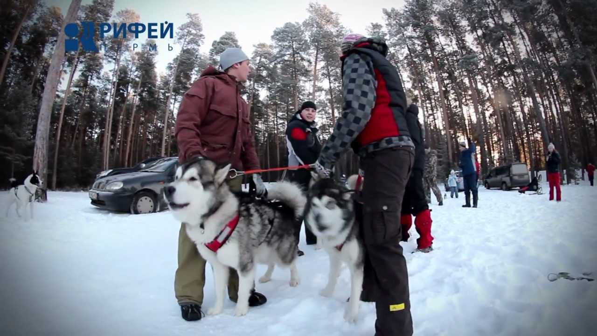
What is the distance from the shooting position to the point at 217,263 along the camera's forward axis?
2.64 metres

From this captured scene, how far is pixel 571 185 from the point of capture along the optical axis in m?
16.3

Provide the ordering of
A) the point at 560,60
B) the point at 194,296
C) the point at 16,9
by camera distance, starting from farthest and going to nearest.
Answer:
the point at 560,60 > the point at 194,296 > the point at 16,9

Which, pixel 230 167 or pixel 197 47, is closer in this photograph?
pixel 230 167

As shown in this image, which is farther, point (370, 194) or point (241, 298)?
point (241, 298)

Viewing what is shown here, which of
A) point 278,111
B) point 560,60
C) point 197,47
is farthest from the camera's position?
point 278,111

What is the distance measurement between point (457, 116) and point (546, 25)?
33.8 meters

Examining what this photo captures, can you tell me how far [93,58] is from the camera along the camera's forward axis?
5281 mm

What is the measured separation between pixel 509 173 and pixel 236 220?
76.5 ft

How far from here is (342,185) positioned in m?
2.78

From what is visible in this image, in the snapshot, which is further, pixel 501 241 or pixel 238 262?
pixel 501 241

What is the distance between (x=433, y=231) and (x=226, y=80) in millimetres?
4971

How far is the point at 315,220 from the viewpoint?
8.38 ft

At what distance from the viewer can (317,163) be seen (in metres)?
2.23

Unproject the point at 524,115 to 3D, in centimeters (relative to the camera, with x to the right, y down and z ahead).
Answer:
(2403, -559, 2762)

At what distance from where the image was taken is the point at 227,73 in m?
3.22

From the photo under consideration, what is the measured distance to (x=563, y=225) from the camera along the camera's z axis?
4875mm

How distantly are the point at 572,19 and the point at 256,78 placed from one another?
25.8 meters

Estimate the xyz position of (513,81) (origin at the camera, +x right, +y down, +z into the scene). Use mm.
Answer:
(18913, -7578, 22828)

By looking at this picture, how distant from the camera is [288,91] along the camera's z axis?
76.2 feet

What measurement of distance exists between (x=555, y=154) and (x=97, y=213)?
15503 mm

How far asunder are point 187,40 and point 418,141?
73.4 ft

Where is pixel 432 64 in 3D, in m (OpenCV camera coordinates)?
(12.63, -9.73, 24.42)
